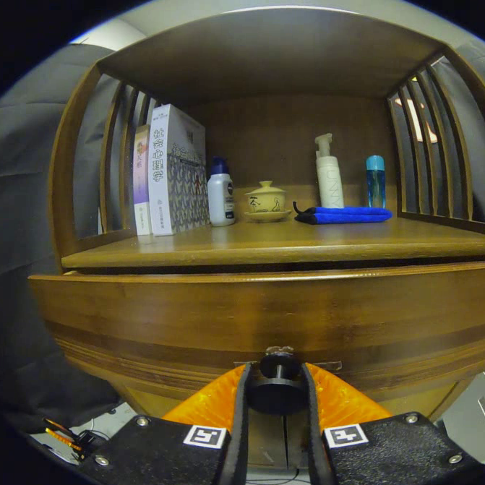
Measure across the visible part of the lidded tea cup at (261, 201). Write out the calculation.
Real size ≈ 6.5 cm
Endpoints: (246, 201), (285, 201)
Size in the image = 285 - 246 = 39 px
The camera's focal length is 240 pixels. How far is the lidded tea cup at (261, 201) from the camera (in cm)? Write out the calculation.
Depth = focal length * real size / size in the image = 240 * 6.5 / 39 = 40.0 cm
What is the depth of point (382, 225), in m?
0.30
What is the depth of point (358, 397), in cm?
9.1
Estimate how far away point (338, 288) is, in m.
0.13
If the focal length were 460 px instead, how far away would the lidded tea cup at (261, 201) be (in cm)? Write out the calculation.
Depth = focal length * real size / size in the image = 460 * 6.5 / 39 = 76.7 cm
